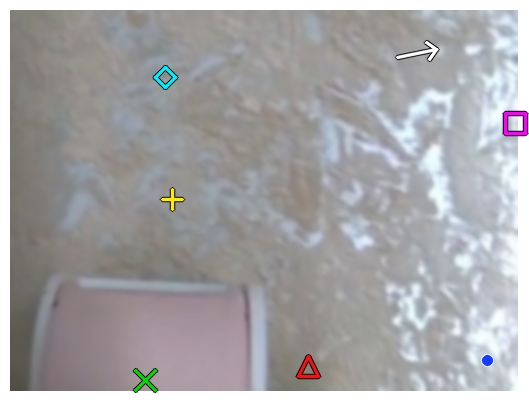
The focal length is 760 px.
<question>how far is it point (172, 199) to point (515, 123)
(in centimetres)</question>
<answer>Around 5.0cm.</answer>
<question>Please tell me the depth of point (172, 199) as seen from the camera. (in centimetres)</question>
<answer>Point (172, 199) sits about 11.0cm away.</answer>
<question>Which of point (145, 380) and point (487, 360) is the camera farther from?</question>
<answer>I'd go with point (487, 360).</answer>
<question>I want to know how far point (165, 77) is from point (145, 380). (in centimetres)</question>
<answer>I get 4.8cm.</answer>
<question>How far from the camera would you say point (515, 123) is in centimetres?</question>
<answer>Roughly 11.6cm.</answer>
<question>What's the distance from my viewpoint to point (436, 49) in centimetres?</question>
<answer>Roughly 11.6cm from the viewpoint.</answer>
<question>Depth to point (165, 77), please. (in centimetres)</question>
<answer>Approximately 11.2cm.</answer>
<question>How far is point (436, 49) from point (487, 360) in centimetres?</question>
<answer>~4.5cm</answer>
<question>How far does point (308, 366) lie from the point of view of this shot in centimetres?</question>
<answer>It's roughly 11.0cm from the lens.</answer>
